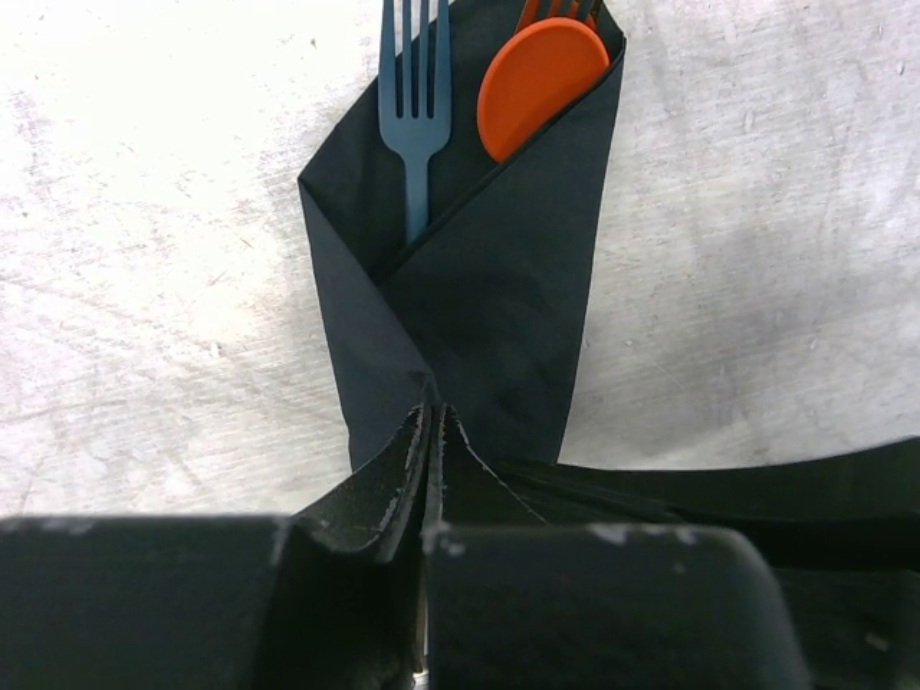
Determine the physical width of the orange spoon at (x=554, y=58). 0.025 metres
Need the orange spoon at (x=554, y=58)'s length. 0.040 metres
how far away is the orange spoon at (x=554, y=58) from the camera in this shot 0.160 metres
